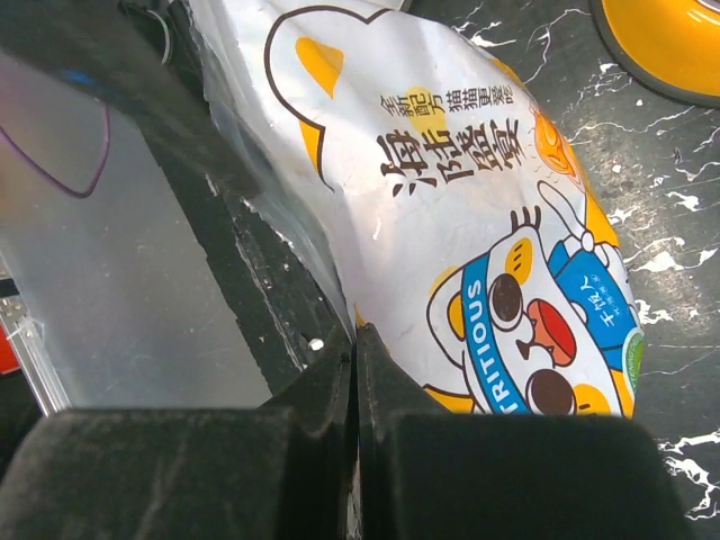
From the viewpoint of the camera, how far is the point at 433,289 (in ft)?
0.549

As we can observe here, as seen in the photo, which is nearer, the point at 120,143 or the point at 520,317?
the point at 520,317

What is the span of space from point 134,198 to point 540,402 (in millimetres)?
534

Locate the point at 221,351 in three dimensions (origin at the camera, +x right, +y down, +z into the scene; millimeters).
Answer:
(-171, 94, 539)

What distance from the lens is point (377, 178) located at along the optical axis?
0.148 meters

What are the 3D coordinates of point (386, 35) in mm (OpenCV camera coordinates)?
(10, -89, 164)

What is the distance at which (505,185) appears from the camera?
19.7cm

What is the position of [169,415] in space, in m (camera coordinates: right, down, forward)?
(-0.014, 0.011, 0.033)

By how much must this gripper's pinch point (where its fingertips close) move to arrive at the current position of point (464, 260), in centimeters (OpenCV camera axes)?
(4.3, -2.5, 2.8)

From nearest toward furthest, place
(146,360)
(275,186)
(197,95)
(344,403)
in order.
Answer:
(344,403) < (275,186) < (197,95) < (146,360)

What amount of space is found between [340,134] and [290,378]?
1.317 feet

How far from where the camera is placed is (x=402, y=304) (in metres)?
0.157

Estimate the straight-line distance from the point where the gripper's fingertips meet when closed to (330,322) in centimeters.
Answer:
32.8

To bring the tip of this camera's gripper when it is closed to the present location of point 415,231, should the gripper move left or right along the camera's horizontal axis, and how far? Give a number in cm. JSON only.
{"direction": "right", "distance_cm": 2.1}

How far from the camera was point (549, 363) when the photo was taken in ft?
0.655

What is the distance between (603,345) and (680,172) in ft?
0.638

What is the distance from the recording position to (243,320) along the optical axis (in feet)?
1.689

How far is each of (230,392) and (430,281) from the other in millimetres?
446

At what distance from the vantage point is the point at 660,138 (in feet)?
1.067

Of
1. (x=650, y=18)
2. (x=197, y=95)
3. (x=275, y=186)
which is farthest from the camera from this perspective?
(x=197, y=95)

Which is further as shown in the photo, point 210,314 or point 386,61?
point 210,314

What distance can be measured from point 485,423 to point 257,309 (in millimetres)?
490

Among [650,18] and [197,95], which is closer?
[650,18]

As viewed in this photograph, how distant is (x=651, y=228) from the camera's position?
1.106ft

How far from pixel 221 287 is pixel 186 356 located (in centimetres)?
11.6

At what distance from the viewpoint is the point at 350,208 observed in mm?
144

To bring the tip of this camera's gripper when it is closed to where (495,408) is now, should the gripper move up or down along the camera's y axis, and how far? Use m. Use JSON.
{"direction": "down", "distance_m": 0.035}
